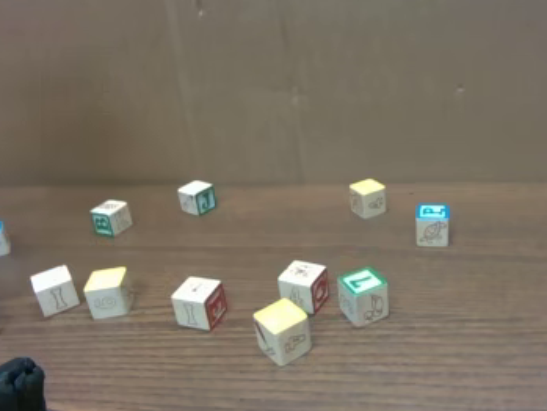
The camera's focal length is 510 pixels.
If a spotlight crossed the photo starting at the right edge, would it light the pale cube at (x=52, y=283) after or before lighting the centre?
after
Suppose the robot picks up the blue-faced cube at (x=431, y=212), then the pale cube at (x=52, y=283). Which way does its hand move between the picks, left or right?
left
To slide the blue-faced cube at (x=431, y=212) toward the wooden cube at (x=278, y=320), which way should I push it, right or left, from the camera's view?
left
